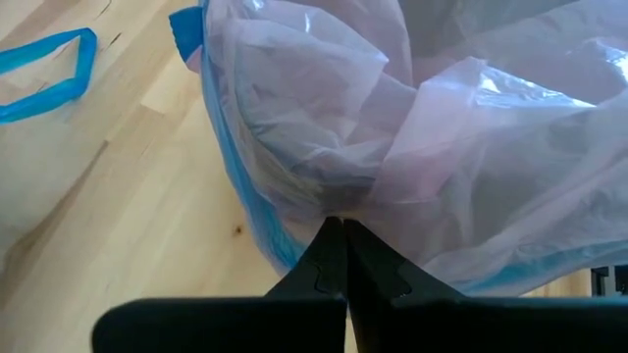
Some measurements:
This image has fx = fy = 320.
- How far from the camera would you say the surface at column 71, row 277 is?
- 242 millimeters
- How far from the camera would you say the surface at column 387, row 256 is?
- 75 millimeters
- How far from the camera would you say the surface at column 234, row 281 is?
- 273 millimeters
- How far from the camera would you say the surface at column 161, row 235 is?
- 270 millimeters
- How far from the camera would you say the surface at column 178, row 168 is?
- 294 millimeters
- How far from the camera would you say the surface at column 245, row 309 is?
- 34 millimeters
